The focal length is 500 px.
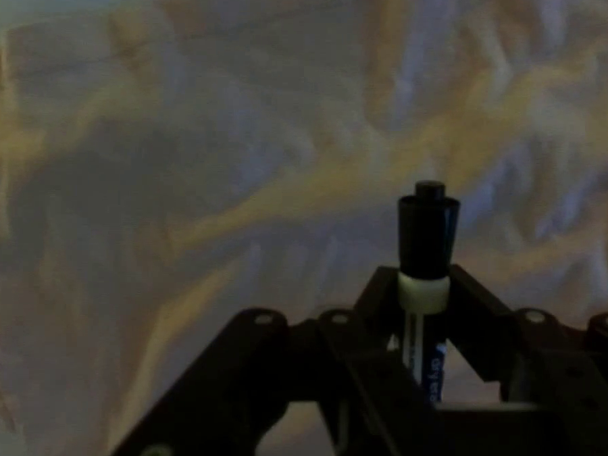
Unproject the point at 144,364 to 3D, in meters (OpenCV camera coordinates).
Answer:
(-0.091, 0.078, 0.289)

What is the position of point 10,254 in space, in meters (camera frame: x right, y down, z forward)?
(-0.162, 0.015, 0.283)

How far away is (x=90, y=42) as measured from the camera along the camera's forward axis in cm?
24.1

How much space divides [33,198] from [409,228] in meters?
0.22

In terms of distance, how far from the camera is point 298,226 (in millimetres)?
247

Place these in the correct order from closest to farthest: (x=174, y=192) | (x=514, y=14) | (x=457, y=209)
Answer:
1. (x=457, y=209)
2. (x=514, y=14)
3. (x=174, y=192)

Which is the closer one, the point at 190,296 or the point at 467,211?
the point at 467,211

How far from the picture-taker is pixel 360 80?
0.722 ft

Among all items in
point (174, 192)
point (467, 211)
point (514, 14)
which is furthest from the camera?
point (174, 192)

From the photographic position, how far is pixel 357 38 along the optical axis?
0.21 meters

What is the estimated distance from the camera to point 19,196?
0.893 ft

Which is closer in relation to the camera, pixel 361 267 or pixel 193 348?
pixel 361 267

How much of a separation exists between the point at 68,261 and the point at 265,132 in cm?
13.3

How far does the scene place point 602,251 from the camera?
0.22 meters

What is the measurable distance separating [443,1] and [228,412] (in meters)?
0.18

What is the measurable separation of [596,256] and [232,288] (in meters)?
0.18

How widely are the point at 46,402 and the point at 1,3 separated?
8.83 inches

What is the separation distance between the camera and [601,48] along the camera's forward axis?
197mm

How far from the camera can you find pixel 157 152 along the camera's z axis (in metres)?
0.25

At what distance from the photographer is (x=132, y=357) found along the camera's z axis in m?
0.29

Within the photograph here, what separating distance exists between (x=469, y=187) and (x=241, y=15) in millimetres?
129

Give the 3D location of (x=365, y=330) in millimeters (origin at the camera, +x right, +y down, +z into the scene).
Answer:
(15, 25, 118)
